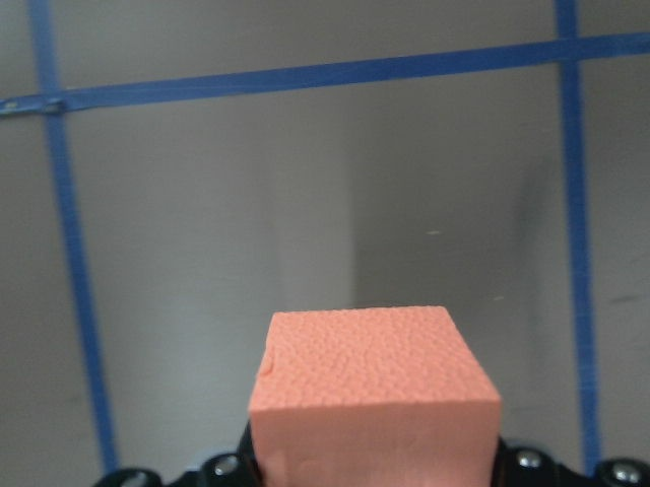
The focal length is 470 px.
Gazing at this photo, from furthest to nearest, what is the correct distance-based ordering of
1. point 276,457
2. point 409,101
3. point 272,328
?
point 409,101 > point 272,328 > point 276,457

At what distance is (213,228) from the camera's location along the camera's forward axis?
228mm

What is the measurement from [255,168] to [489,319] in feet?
0.439

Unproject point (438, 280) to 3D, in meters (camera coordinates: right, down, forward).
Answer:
(0.054, 0.017, 0.227)

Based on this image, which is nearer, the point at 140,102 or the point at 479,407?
the point at 479,407

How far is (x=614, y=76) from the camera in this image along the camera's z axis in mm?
214

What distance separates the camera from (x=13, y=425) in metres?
0.243

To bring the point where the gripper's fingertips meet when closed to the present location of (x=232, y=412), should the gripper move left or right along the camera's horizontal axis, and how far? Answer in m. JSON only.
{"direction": "left", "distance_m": 0.060}

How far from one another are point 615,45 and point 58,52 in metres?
0.258

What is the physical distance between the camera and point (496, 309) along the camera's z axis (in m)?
0.228

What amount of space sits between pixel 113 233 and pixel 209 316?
6.2 centimetres

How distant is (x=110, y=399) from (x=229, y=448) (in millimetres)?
66

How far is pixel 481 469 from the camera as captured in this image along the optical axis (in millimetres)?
107

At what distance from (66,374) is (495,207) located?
228mm

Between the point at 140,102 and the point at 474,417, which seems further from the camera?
the point at 140,102

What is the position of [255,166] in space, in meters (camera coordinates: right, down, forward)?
(-0.034, -0.037, 0.224)

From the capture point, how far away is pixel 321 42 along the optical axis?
0.217 m

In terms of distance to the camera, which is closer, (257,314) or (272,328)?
(272,328)

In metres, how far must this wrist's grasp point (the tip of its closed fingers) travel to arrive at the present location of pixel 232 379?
0.097

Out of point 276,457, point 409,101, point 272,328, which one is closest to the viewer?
point 276,457

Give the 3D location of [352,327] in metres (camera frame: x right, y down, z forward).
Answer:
(0.009, 0.027, 0.153)

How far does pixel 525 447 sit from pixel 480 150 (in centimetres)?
14.5

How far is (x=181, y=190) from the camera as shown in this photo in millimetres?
227

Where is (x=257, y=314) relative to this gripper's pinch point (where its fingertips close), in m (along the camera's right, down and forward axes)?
(-0.046, -0.024, 0.072)

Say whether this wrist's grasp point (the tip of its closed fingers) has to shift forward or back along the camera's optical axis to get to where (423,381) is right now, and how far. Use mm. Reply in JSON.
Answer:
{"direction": "back", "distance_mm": 41}

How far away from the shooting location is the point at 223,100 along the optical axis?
8.71 inches

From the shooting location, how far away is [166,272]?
231 mm
